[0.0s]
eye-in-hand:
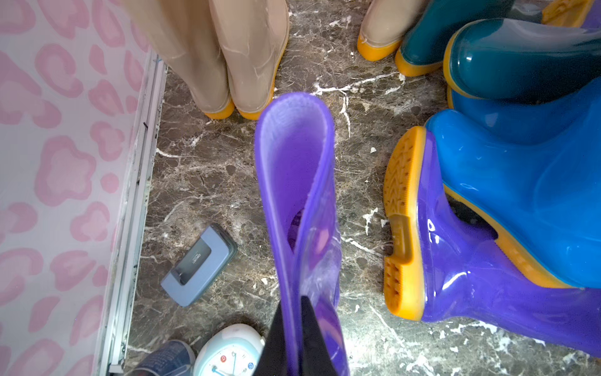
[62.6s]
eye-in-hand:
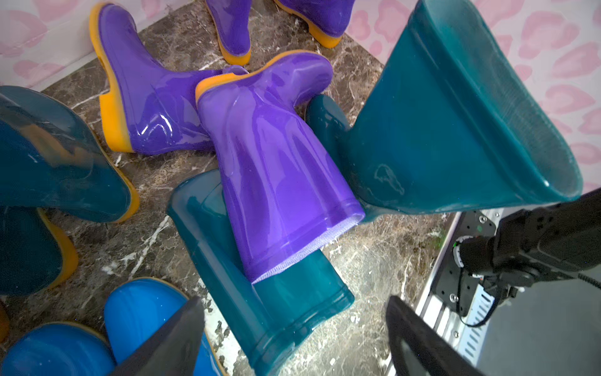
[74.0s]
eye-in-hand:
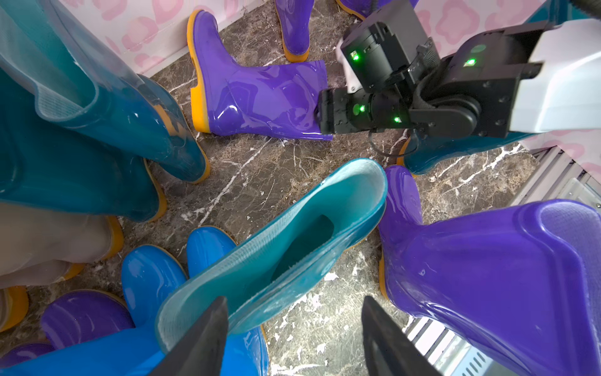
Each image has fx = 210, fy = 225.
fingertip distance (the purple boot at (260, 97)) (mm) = 387
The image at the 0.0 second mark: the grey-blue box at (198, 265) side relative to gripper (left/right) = left
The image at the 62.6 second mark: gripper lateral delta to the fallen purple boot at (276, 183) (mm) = left 18
